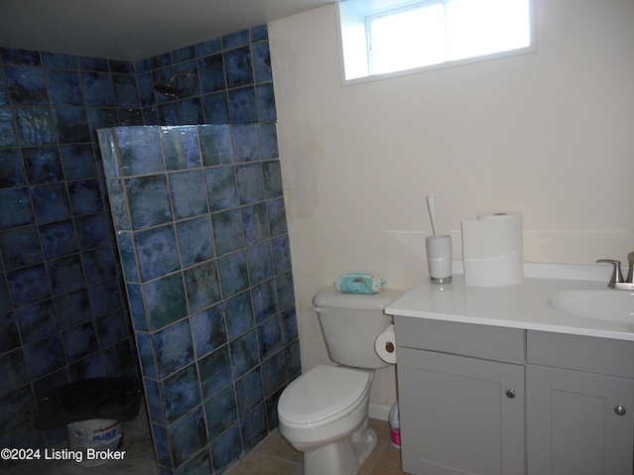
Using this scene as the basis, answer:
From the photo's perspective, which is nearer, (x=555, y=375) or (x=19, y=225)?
(x=555, y=375)

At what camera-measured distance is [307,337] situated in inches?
96.9

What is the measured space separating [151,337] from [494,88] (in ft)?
5.45

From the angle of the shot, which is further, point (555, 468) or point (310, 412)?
point (310, 412)

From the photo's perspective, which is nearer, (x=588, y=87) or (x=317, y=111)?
(x=588, y=87)

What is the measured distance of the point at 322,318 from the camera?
214cm

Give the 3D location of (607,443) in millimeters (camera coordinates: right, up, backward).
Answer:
(899, -638, -1358)

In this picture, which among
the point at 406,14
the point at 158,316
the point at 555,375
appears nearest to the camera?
the point at 555,375

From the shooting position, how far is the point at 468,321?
1500mm

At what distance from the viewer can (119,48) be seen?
2372mm

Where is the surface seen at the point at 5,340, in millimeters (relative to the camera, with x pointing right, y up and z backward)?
(-1514, -501, -2138)

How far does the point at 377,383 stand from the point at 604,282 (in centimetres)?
115

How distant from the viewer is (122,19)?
6.42 feet

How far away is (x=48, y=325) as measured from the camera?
7.55 feet

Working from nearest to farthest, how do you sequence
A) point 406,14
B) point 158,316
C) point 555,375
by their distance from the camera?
point 555,375, point 158,316, point 406,14

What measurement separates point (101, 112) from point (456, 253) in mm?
2105

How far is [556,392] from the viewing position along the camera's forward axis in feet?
4.63

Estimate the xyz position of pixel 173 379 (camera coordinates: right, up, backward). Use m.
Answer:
(-0.58, -0.57, -1.76)

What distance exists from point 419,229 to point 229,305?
94cm

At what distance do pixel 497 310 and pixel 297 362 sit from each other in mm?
1298

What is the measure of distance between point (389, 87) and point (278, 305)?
1.22 metres

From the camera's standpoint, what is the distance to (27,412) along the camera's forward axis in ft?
7.27

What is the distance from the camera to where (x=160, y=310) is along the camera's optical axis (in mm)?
1700
